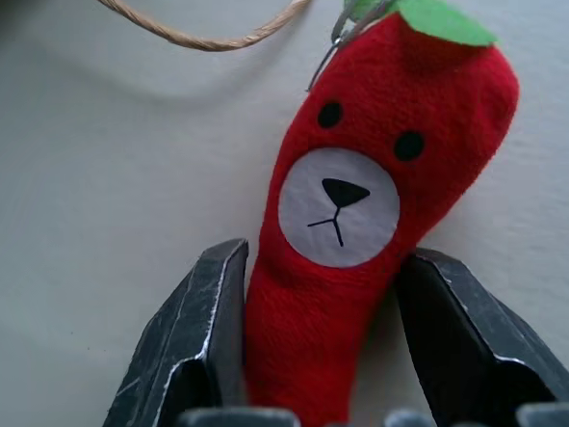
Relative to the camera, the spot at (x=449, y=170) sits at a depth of 81 mm.
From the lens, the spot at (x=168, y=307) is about 71 mm away.
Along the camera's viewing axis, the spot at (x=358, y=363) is 97 mm out.
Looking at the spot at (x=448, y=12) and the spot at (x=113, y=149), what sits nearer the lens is the spot at (x=448, y=12).
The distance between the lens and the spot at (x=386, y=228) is 78 mm.
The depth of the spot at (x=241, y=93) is 124 mm.
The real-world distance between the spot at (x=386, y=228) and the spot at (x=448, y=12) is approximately 45 mm.
